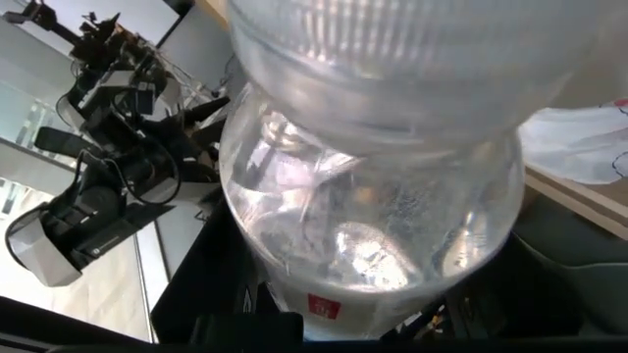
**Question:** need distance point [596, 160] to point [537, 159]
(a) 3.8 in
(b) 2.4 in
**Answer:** b

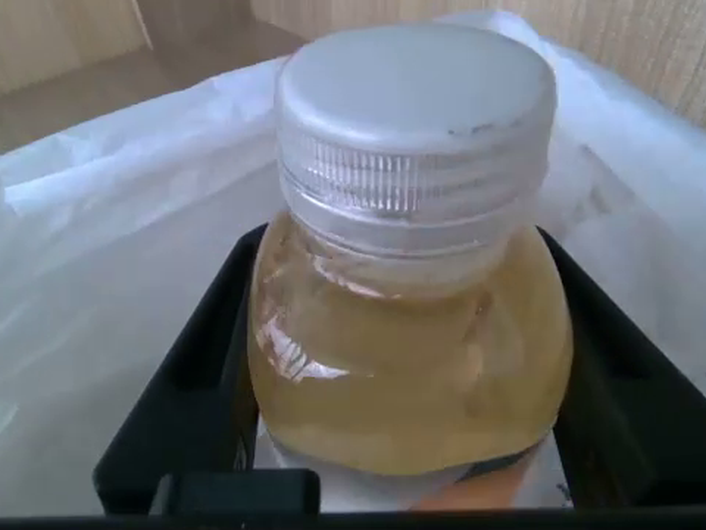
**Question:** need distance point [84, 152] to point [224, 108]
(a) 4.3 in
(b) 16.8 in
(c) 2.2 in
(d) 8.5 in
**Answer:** c

